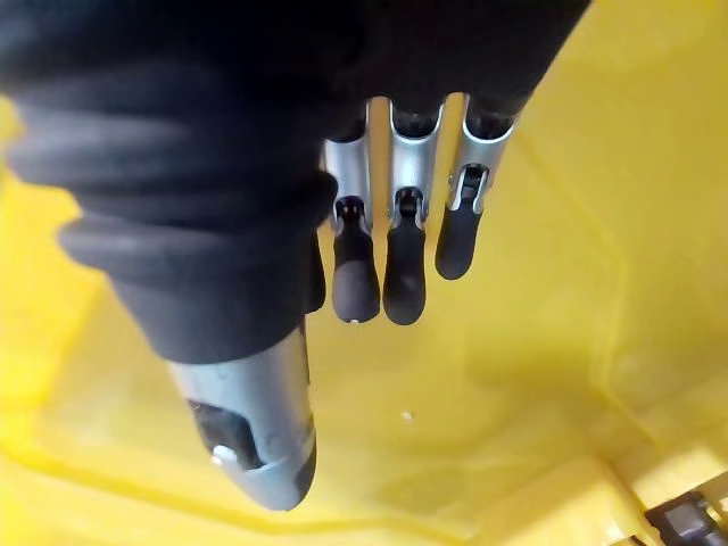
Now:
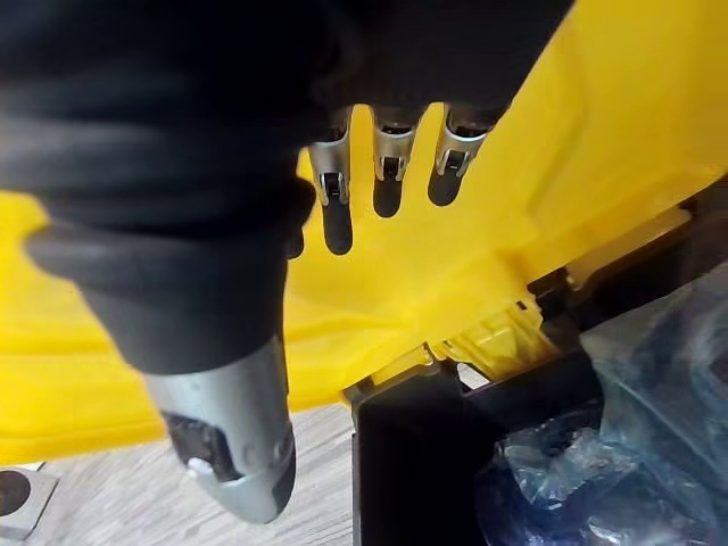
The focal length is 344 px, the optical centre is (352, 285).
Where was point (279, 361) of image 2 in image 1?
on the gripper
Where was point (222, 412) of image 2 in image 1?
on the gripper
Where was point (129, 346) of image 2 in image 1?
on the gripper
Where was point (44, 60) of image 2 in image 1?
on the gripper
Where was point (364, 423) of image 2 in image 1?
out of view
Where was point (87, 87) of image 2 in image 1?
on the gripper
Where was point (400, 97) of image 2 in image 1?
on the gripper
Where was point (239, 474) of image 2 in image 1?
on the gripper
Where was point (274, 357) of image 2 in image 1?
on the gripper
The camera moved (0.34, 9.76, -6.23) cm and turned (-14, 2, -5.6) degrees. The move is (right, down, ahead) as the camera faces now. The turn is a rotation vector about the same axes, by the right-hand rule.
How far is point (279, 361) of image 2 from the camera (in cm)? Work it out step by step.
Match in image 1: it moves with the camera, so can't triangulate
Depth by eye ≈ 6.1 cm
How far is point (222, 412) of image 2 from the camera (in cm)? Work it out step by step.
Match in image 1: it moves with the camera, so can't triangulate
Depth by eye ≈ 5.5 cm
